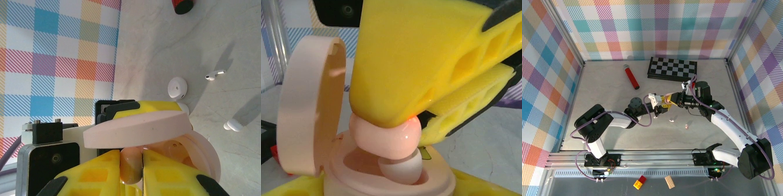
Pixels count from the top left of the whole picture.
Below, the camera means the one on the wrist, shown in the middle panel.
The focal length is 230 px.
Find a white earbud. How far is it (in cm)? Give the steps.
Pixel: (405, 170)
Edge pixels: (383, 174), (422, 164)
Size in pixels = sqrt((422 - 383)^2 + (174 - 164)^2) = 40 px
Actual size: about 1.1 cm
Distance = focal length * actual size / size in pixels = 230 * 1.1 / 40 = 6.3 cm
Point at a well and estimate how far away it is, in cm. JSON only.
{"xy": [362, 162], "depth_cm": 6.7}
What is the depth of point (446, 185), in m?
0.06
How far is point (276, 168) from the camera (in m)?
0.37
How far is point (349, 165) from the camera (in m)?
0.06
